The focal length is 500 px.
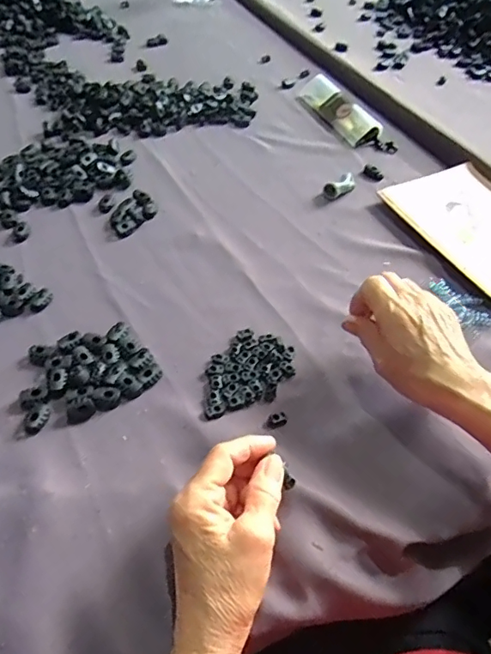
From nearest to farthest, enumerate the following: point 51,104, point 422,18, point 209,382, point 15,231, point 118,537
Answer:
point 118,537 → point 209,382 → point 15,231 → point 51,104 → point 422,18

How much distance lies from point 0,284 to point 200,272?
193 millimetres

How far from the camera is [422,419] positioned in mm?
393

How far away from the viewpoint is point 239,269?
0.518 m

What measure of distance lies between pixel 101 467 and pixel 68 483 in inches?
1.00

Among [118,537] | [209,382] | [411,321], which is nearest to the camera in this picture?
[118,537]

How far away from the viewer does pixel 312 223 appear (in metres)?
0.578

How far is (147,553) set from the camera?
1.076 feet

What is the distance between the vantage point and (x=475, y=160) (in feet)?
2.079

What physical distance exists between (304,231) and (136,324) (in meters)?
0.224

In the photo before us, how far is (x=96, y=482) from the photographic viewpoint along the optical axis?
35.9 centimetres

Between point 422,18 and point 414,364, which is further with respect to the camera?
point 422,18

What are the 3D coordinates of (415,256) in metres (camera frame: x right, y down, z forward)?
(0.184, -0.076, 0.539)

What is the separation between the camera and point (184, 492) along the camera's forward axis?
29.4 centimetres

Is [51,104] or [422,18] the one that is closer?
[51,104]

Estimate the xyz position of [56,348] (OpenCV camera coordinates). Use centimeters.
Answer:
(-16.5, 1.8, 43.5)

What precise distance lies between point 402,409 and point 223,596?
20.7cm

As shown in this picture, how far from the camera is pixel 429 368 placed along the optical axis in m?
0.359

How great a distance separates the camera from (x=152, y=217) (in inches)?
22.25

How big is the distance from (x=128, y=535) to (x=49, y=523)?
0.053 metres

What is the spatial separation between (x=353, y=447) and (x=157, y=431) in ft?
0.504

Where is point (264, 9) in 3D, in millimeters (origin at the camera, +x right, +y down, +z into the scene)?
(38, -622, 978)

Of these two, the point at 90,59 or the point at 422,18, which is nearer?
the point at 90,59
